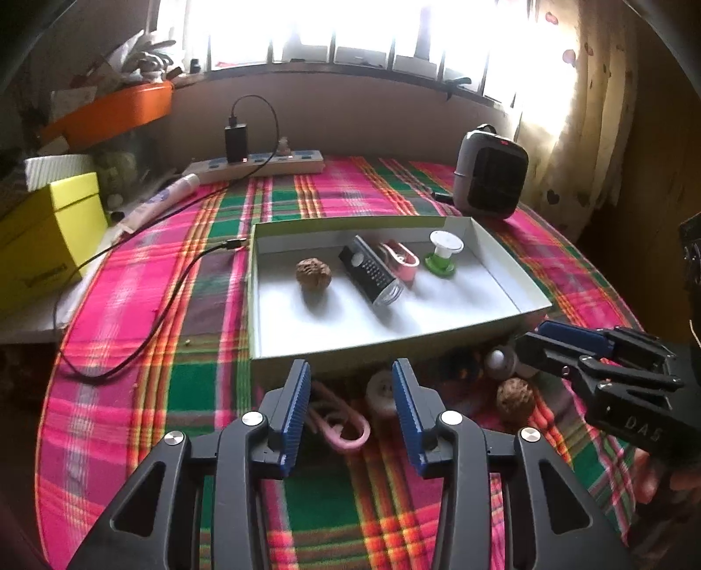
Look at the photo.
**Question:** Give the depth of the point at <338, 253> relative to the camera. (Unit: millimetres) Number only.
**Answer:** 264

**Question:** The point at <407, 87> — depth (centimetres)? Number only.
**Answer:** 49.3

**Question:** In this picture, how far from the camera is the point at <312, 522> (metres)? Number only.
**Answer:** 0.106

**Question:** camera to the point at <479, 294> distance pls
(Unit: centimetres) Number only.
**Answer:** 24.4

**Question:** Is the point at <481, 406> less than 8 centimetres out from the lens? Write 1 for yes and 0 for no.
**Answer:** 0

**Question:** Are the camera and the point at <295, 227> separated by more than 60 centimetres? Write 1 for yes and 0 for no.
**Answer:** 0

